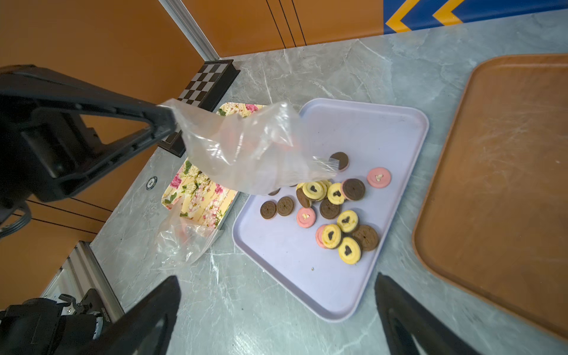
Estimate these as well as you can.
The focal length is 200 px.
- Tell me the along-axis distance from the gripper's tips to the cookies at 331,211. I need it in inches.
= 7.0
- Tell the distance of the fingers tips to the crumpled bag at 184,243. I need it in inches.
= 11.6
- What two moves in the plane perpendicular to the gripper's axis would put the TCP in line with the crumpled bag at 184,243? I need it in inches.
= left 6.3, down 6.3
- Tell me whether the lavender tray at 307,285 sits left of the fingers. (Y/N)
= N.
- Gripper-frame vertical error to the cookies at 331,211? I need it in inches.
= down 3.6
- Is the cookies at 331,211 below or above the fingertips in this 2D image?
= Above.
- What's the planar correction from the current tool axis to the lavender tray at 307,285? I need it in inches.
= right 1.5, down 6.4
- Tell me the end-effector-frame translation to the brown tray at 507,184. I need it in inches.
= right 10.2, down 1.0, forward 5.4
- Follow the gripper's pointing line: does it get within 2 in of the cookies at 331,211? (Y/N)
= N.
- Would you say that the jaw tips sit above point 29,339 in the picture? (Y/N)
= Y.
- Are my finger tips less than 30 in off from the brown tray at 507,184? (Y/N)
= Y.
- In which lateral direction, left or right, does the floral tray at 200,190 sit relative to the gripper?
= left
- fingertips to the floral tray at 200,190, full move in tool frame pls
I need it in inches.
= left 7.1, down 5.9, forward 12.9
